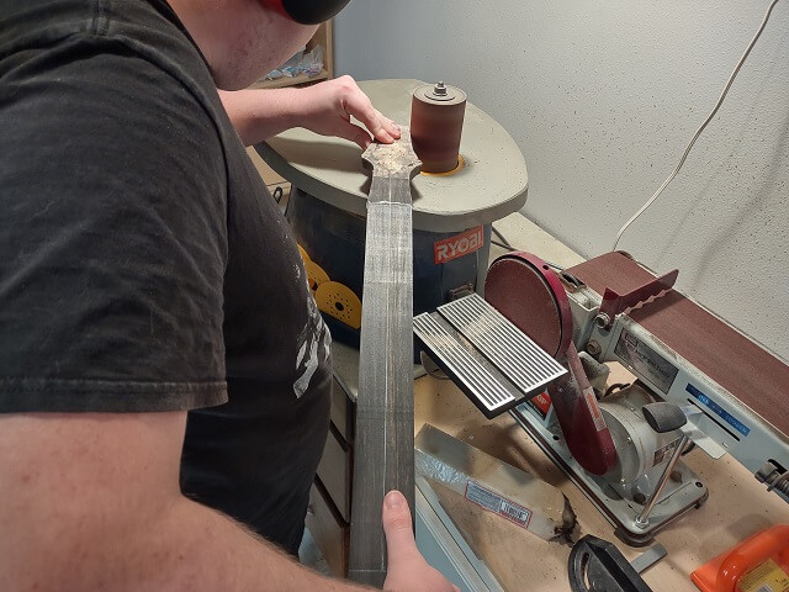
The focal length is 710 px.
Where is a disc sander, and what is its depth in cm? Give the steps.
Location: (531, 300)
Endpoints: (498, 258), (566, 350)
Size in the image = sqrt((566 - 498)**2 + (350 - 258)**2) = 114 px
True size ~ 14.2 cm
Distance from the camera = focal length * true size / size in the image = 710 * 14.2 / 114 = 88.4 cm
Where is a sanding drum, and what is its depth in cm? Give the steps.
Location: (438, 126)
Endpoints: (437, 172), (438, 83)
Size in the image = sqrt((438 - 437)**2 + (172 - 83)**2) = 89 px
True size ~ 12.2 cm
Distance from the camera = focal length * true size / size in the image = 710 * 12.2 / 89 = 97.3 cm
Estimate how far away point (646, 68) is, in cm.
110.4
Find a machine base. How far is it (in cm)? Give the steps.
Location: (607, 495)
Endpoints: (511, 413), (678, 517)
Size in the image = sqrt((678 - 511)**2 + (517 - 413)**2) = 197 px
True size ~ 25.0 cm
Distance from the camera = focal length * true size / size in the image = 710 * 25.0 / 197 = 90.1 cm
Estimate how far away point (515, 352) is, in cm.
87.1
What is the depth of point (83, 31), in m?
0.514
